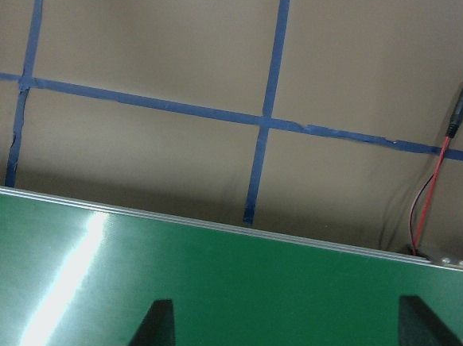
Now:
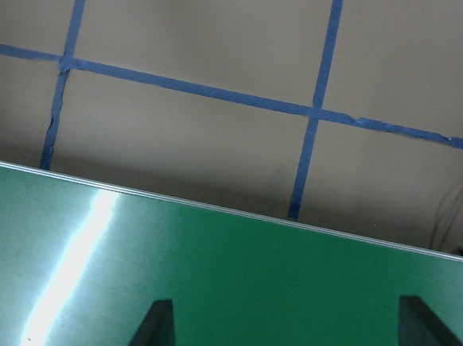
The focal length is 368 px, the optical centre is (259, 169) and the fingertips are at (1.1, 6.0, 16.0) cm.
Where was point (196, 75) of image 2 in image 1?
[151, 90]
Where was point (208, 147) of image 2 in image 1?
[164, 158]
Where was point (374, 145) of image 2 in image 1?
[322, 151]
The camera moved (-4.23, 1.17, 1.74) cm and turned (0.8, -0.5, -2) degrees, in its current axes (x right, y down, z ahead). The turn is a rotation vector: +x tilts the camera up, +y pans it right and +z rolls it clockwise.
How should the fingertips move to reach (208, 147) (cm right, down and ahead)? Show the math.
Match in image 1: (164, 158)
Lens distortion: small
With the camera's turn undone = (164, 158) rotated by (-0.8, 0.5, 2) degrees = (168, 160)
Shift in x = 168 − 208 = -40 px
Pixels from centre = 168 − 259 = -91 px
Depth = (focal length × move right − pixels from centre × move ahead) / shift = (368 × (-4.23) − (-91) × 1.74) / (-40) = (-1556.64 − (-158.34)) / (-40) = -1398.3 / (-40) = 35.0 cm
Right of the camera = (x − centre x) × depth / focal length = (208 − 259) × 35.0 / 368 = -4.9 cm
Down from the camera = (y − centre y) × depth / focal length = (147 − 169) × 35.0 / 368 = -2.1 cm
From the fingertips = (right, down, depth) − fingertips = (-4.9, -2.1, 35.0) − (1.1, 6.0, 16.0) = (-6.0, -8.1, 19.0) cm
Between the fingers? no
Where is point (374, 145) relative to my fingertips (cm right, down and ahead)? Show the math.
Match in image 1: (322, 151)
Lens distortion: small
With the camera's turn undone = (322, 151) rotated by (-0.8, 0.5, 2) degrees = (326, 158)
Shift in x = 326 − 374 = -48 px
Pixels from centre = 326 − 259 = 67 px
Depth = (focal length × move right − pixels from centre × move ahead) / shift = (368 × (-4.23) − 67 × 1.74) / (-48) = (-1556.64 − 116.58) / (-48) = -1673.22 / (-48) = 34.9 cm
Right of the camera = (x − centre x) × depth / focal length = (374 − 259) × 34.9 / 368 = 10.9 cm
Down from the camera = (y − centre y) × depth / focal length = (145 − 169) × 34.9 / 368 = -2.3 cm
From the fingertips = (right, down, depth) − fingertips = (10.9, -2.3, 34.9) − (1.1, 6.0, 16.0) = (9.8, -8.3, 18.9) cm
Between the fingers? no
